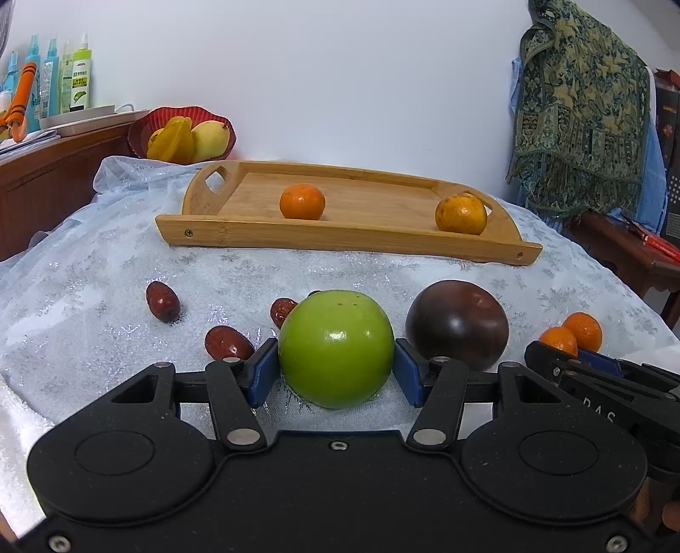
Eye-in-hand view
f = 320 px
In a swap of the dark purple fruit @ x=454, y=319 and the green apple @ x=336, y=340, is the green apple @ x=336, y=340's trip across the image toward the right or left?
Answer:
right
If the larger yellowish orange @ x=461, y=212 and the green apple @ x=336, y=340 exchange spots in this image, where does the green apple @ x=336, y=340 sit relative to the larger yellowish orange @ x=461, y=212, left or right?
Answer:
right
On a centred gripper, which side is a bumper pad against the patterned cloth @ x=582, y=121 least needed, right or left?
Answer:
left
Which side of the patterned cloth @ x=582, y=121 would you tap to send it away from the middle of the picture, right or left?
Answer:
left
